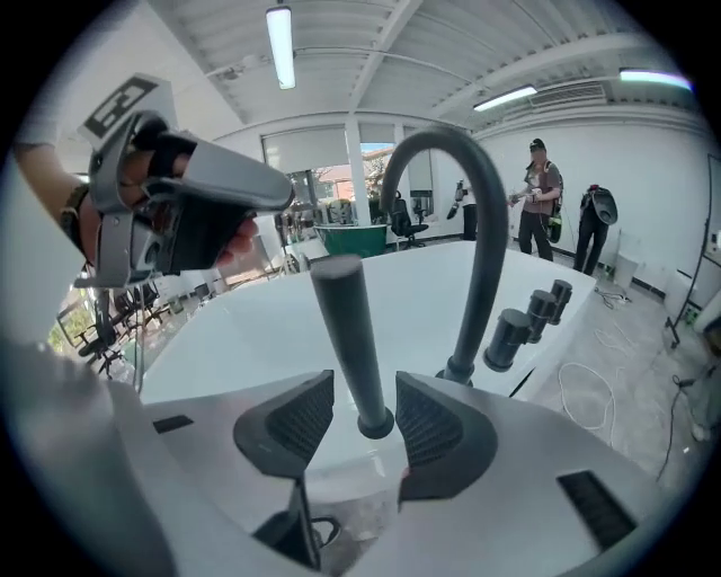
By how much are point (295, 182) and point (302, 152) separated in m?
0.554

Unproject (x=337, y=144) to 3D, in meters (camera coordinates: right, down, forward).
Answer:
(-0.494, -2.695, 2.548)

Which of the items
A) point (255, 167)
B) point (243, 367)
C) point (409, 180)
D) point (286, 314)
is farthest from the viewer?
point (409, 180)

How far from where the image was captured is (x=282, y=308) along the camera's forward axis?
0.528m

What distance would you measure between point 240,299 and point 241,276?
7.675 feet

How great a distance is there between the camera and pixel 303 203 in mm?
2879

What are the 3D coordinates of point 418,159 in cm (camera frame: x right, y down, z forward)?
(116.2, -280.9, 301.1)

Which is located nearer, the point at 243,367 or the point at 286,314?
the point at 243,367

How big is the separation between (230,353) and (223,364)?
3.8cm

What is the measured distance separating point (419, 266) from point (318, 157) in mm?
3182

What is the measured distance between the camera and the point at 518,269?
23.10 inches

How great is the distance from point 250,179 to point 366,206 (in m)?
3.393

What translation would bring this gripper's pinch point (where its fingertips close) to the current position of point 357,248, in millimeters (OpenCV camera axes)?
(-97, -729, 2566)

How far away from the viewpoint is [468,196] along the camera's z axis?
2814mm

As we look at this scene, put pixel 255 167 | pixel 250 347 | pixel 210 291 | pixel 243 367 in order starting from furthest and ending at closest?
pixel 210 291
pixel 250 347
pixel 243 367
pixel 255 167

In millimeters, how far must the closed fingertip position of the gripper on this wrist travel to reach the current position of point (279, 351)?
355

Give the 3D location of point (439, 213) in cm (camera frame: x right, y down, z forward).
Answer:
(171.7, -174.8, 346.9)

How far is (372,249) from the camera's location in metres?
2.798

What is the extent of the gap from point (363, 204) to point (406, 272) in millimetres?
2895

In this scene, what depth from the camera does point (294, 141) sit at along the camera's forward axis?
2317mm

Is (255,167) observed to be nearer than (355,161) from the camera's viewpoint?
Yes

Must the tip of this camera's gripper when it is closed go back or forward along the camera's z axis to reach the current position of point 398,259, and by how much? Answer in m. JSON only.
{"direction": "forward", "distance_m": 0.649}

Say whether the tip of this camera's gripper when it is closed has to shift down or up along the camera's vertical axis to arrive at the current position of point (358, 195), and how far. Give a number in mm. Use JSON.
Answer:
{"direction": "up", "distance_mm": 1856}

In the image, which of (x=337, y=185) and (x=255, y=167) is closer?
(x=255, y=167)

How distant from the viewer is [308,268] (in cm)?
212.9

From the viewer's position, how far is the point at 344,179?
2.888 metres

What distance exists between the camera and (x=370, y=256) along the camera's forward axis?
2.832 m
